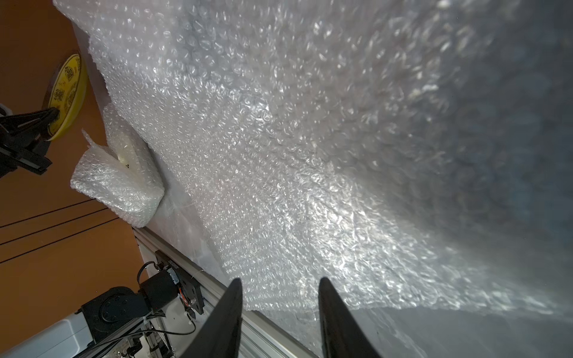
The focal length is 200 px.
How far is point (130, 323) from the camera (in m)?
0.355
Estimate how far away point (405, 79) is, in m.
0.099
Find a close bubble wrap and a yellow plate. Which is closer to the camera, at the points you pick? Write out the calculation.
Close bubble wrap: pixel (361, 133), depth ≈ 11.4 cm
Yellow plate: pixel (70, 81), depth ≈ 36.7 cm
Comparison: 11.4 < 36.7
Closer to the camera: close bubble wrap
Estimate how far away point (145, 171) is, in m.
0.330
